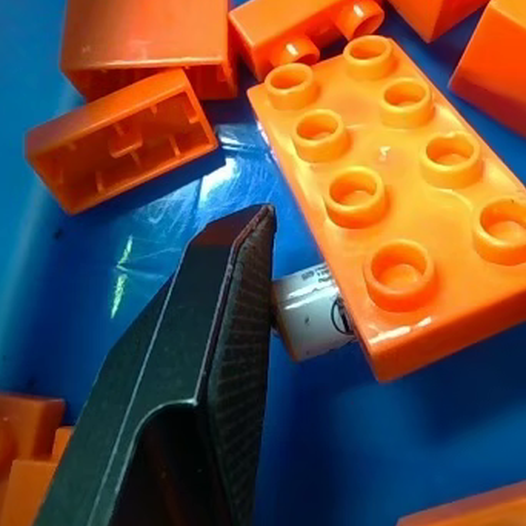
Going straight from the long orange brick to the battery covers 2 centimetres.
Measured across, the long orange brick comes to 3 centimetres.
